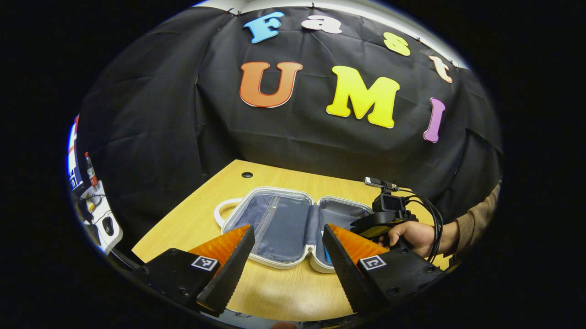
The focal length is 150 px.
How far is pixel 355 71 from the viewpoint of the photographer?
18.47 inches

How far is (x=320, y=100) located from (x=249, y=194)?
503 mm

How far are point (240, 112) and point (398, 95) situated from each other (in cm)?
76.8

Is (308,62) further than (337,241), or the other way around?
(308,62)

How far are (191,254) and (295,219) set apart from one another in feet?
1.024

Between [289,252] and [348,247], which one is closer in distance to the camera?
[348,247]

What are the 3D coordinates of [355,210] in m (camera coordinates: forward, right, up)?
(0.434, 0.212, -0.169)

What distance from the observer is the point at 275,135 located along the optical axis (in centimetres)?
64.9

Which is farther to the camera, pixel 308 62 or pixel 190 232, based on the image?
pixel 308 62

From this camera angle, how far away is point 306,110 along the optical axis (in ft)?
1.915

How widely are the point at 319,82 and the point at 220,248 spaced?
2.206ft

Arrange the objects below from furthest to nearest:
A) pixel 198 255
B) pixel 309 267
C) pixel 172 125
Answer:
pixel 172 125 → pixel 309 267 → pixel 198 255

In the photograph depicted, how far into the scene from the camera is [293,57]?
478 millimetres

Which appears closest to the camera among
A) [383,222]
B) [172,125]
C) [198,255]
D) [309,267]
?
[198,255]

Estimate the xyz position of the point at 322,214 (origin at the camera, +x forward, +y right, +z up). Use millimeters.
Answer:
(426, 95, -173)

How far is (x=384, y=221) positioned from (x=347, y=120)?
512 mm

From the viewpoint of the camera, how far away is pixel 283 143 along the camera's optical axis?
2.176 ft

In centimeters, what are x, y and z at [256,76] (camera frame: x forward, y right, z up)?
(53.2, -16.7, 46.3)

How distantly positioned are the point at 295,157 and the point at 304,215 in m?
0.377

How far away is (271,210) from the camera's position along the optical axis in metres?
0.371

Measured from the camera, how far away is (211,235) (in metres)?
0.293

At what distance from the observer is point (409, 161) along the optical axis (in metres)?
0.613

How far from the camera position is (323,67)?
19.18 inches
